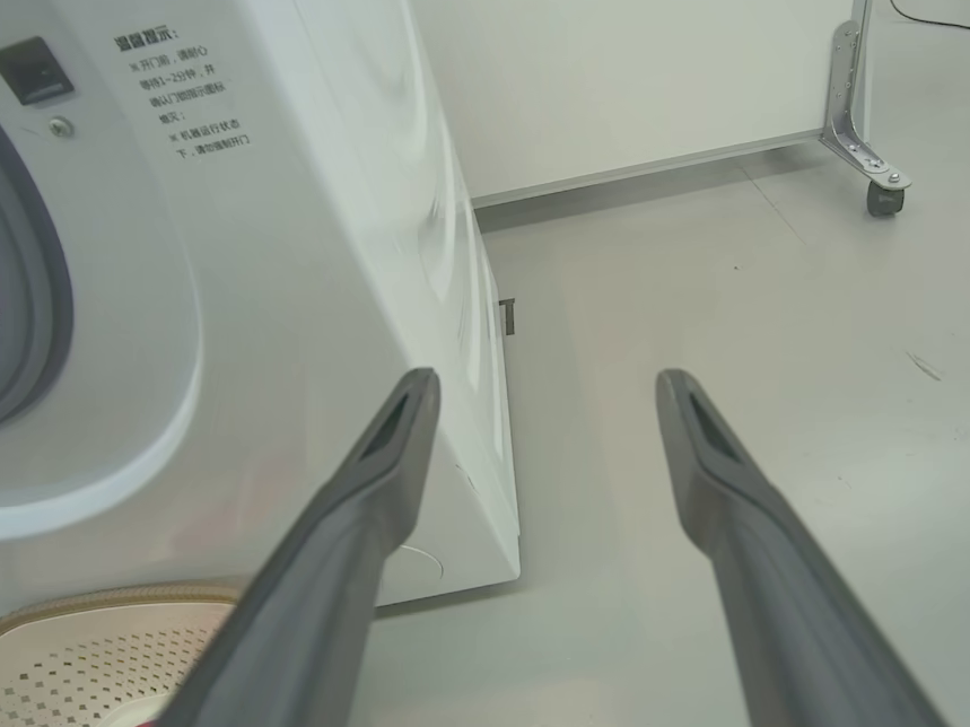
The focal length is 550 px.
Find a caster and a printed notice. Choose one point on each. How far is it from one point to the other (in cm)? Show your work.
Caster: pixel (884, 198), depth ≈ 73.2 cm
Printed notice: pixel (182, 82), depth ≈ 18.9 cm
Gap in the image plane ≈ 62.5 cm
Depth gap = 73.2 − 18.9 = 54.3 cm
Straight-line distance = √(gap in the image plane² + depth gap²) = √(62.5² + 54.3²) = 82.8 cm
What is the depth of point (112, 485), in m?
0.333
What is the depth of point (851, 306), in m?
0.643
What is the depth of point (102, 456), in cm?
32.7
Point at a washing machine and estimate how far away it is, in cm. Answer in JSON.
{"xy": [147, 257], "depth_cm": 24.6}
